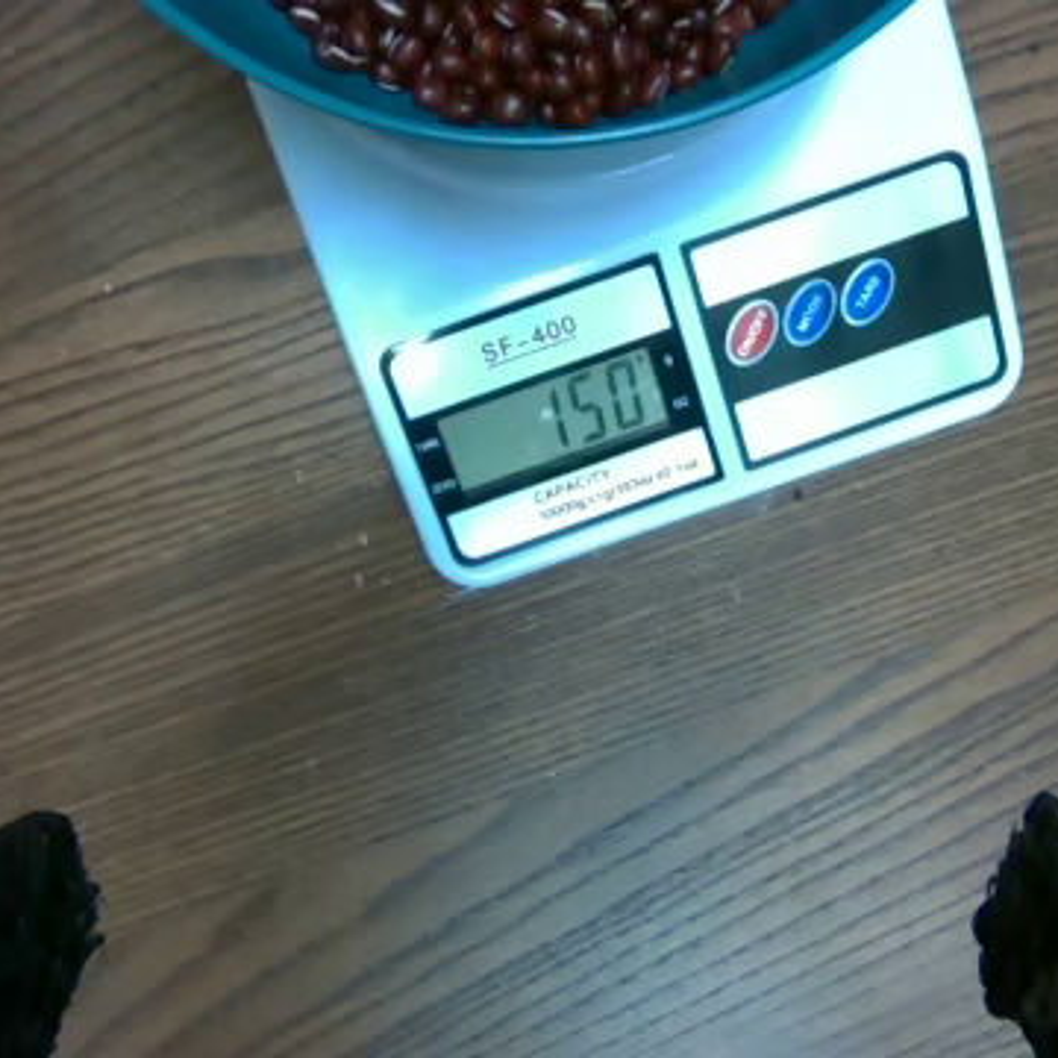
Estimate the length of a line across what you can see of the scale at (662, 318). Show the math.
True size ~ 15.2 cm
Edge pixels: (348, 342), (986, 168)
Apparent size = sqrt((986 - 348)**2 + (342 - 168)**2) = 661 px
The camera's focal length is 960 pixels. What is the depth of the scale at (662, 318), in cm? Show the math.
Depth = focal length * true size / apparent size = 960 * 15.2 / 661 = 22.1 cm
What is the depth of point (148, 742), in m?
0.25
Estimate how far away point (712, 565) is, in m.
0.25
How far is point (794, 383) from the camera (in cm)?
22.8
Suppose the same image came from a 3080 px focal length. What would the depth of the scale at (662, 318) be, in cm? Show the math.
Depth = focal length * true size / apparent size = 3080 * 15.2 / 661 = 70.8 cm
